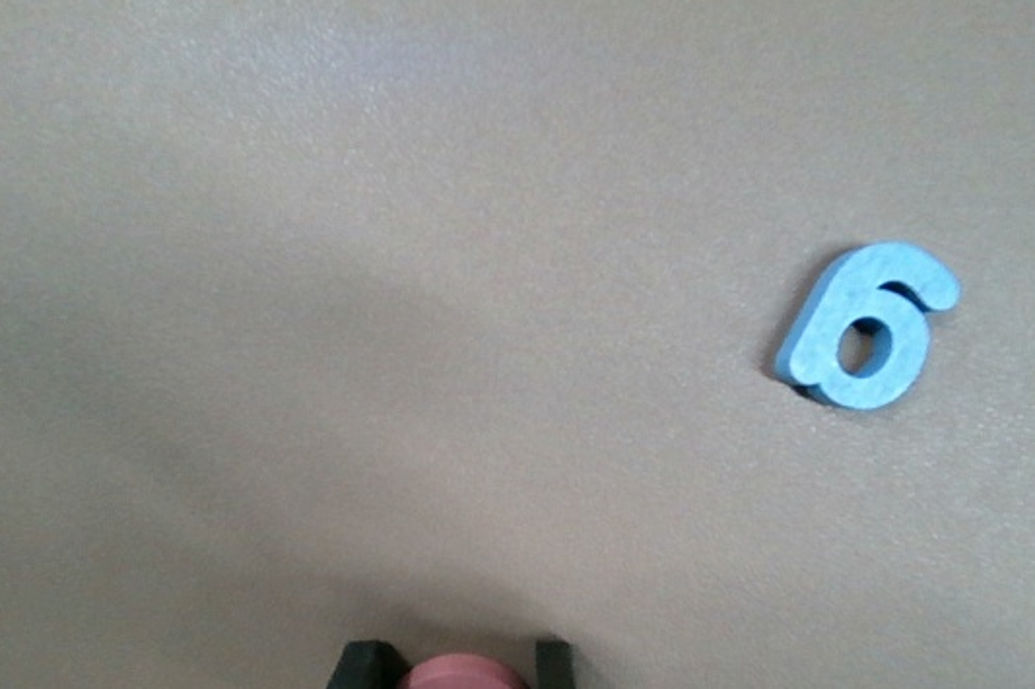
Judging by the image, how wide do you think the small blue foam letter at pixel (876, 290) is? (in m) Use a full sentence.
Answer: The estimated width of the small blue foam letter at pixel (876, 290) is 0.025 m.
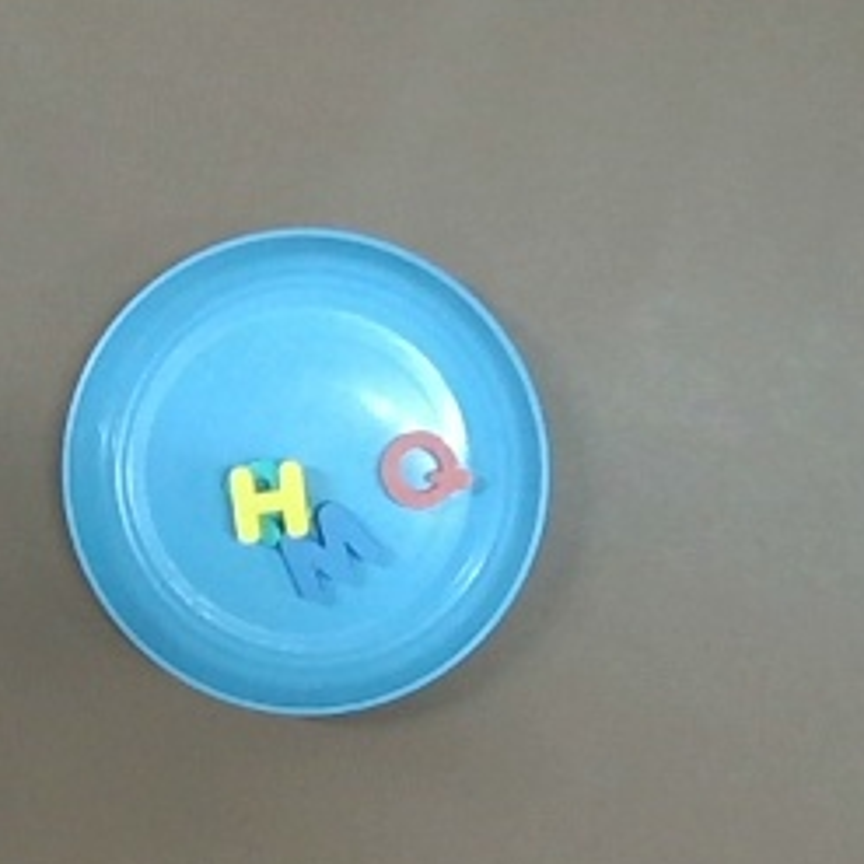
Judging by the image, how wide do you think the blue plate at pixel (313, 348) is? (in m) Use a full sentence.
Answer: The estimated width of the blue plate at pixel (313, 348) is 0.197 m.
